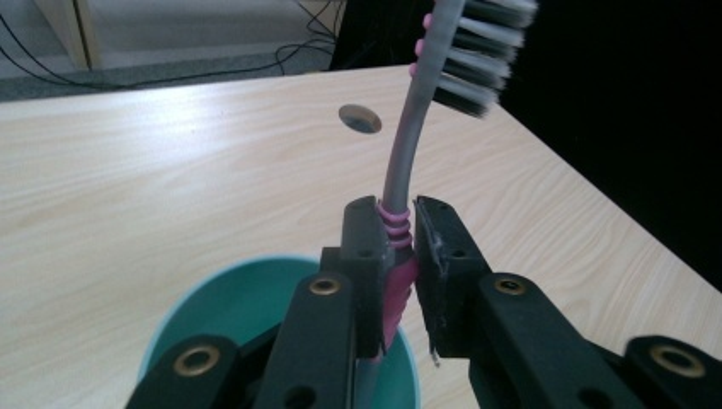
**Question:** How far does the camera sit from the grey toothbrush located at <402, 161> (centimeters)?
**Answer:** 8.9

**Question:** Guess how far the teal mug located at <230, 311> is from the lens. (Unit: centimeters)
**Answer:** 14.4

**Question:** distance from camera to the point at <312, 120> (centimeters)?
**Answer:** 36.9

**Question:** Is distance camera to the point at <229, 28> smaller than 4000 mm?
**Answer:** Yes

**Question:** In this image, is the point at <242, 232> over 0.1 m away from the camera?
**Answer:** Yes

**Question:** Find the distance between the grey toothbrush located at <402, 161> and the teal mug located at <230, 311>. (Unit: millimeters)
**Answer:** 97

